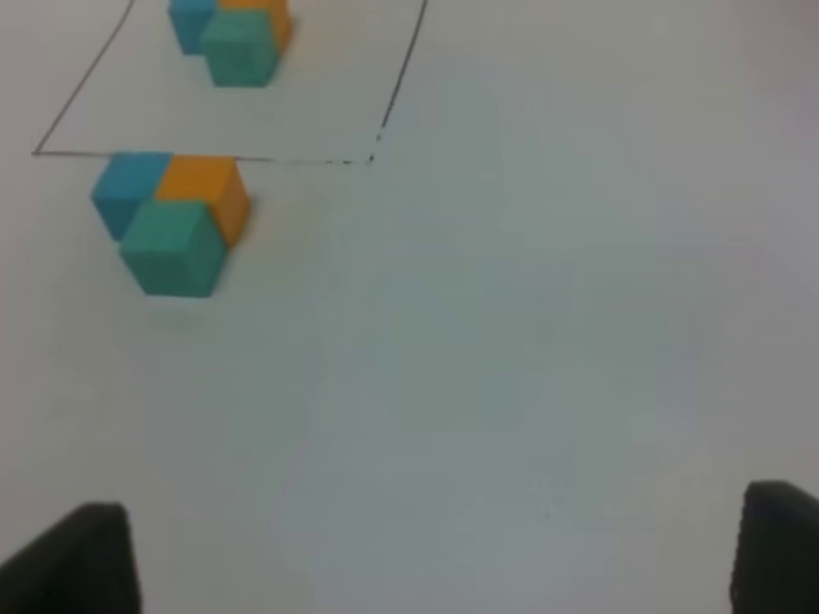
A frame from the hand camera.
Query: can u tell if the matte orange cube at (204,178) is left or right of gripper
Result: left
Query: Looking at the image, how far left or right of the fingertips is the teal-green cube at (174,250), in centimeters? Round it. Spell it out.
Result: left by twelve centimetres
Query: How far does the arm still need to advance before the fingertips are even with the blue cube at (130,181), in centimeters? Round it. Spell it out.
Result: thirty-nine centimetres
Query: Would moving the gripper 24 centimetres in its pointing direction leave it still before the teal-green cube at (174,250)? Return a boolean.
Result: true
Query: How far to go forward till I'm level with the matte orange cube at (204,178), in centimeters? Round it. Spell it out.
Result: thirty-eight centimetres
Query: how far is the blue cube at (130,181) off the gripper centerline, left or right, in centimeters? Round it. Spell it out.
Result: left by fifteen centimetres
